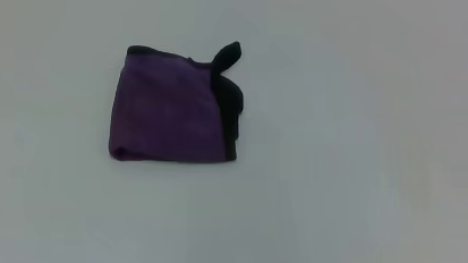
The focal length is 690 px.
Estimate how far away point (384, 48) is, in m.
0.670
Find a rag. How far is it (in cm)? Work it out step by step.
Pixel: (169, 109)
Edges: (113, 102), (243, 102)
Span in the image = 243 - 113 = 130 px
Real span ≈ 11.6 cm
Distance = focal length · real span / span in the image = 690 · 11.6 / 130 = 61.6 cm
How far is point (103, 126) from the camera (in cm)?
61.3
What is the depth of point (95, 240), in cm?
54.9
